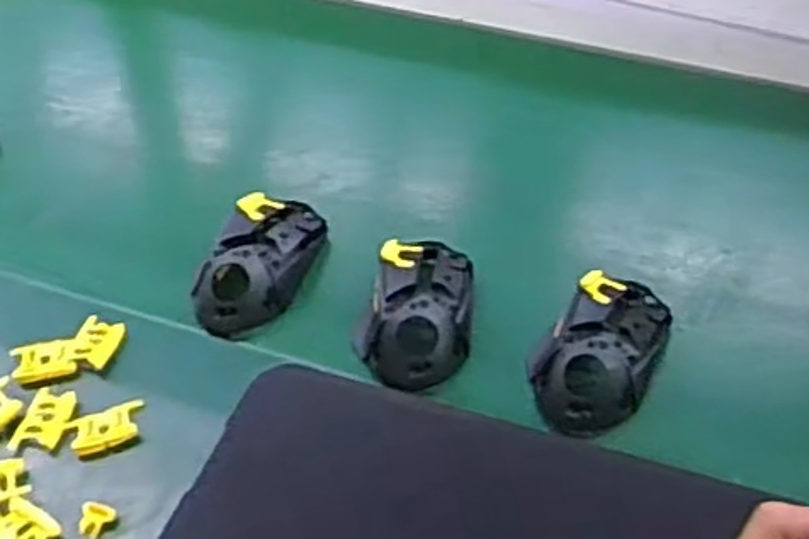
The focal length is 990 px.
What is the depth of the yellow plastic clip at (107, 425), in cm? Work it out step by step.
Edges: (71, 430), (143, 406)
Physical span ~ 4.5 cm
Span in pixels = sqrt((143 - 71)**2 + (430 - 406)**2) = 76 px
Distance from the camera = focal length * physical span / span in pixels = 990 * 4.5 / 76 = 58.6 cm
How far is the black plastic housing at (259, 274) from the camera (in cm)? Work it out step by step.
Edges: (295, 200), (221, 338)
Physical span ~ 10.7 cm
Span in pixels = sqrt((295 - 221)**2 + (338 - 200)**2) = 157 px
Distance from the camera = focal length * physical span / span in pixels = 990 * 10.7 / 157 = 67.5 cm
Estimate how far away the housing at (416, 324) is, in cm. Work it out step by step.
Edges: (416, 241), (416, 392)
Physical span ~ 9.8 cm
Span in pixels = 392 - 241 = 151 px
Distance from the camera = focal length * physical span / span in pixels = 990 * 9.8 / 151 = 64.3 cm
